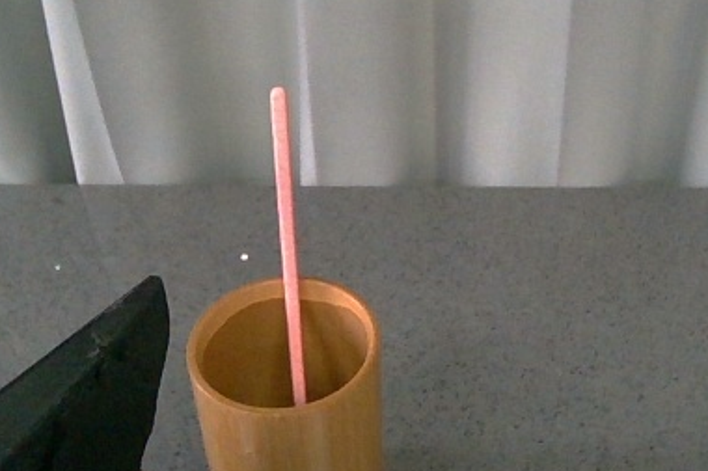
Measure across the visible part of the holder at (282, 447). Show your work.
True span ≈ 7.5 cm
Opposite edges: (201, 426), (380, 422)
Span in the image = √((380 − 201)² + (426 − 422)²) = 179 px
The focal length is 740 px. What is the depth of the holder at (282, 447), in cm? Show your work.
Depth = focal length × true span ÷ span in the image = 740 × 7.5 ÷ 179 = 31.0 cm
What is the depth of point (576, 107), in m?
0.61
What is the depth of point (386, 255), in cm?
56.6
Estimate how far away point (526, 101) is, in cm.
60.5
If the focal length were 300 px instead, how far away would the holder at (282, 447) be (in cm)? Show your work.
Depth = focal length × true span ÷ span in the image = 300 × 7.5 ÷ 179 = 12.6 cm
